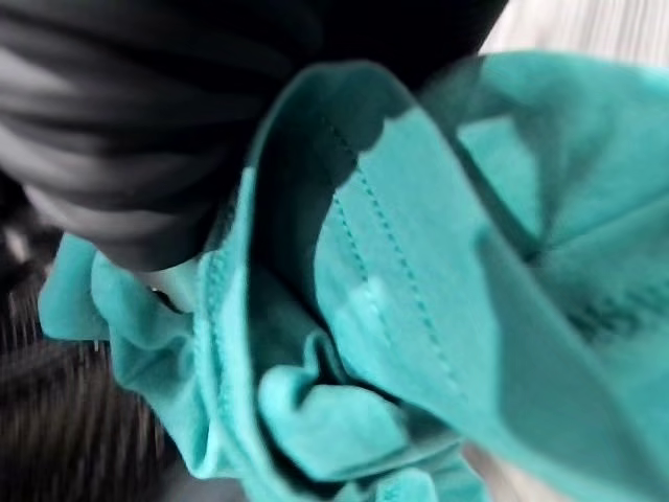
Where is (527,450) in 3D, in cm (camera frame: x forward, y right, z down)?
(6.1, 3.9, 3.4)

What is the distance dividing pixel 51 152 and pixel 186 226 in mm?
25

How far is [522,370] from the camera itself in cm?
6.5

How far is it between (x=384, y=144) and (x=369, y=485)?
2.76 inches

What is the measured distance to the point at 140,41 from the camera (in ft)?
0.14

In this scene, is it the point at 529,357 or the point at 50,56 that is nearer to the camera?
the point at 50,56

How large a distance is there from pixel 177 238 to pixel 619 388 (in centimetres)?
9.9

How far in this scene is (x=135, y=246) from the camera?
0.235 feet

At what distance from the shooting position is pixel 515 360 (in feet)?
0.21

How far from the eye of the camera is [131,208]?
0.216 ft

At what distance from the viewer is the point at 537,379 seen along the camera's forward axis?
2.56 inches

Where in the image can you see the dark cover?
(136,126)

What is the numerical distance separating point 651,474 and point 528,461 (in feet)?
0.07

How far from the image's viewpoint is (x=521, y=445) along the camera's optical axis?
0.06m

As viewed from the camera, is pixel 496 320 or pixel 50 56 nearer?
pixel 50 56

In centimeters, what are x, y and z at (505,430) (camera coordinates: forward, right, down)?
(6.3, 3.6, 3.1)

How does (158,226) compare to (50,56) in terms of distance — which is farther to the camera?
(158,226)

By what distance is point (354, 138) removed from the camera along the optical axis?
2.55 inches
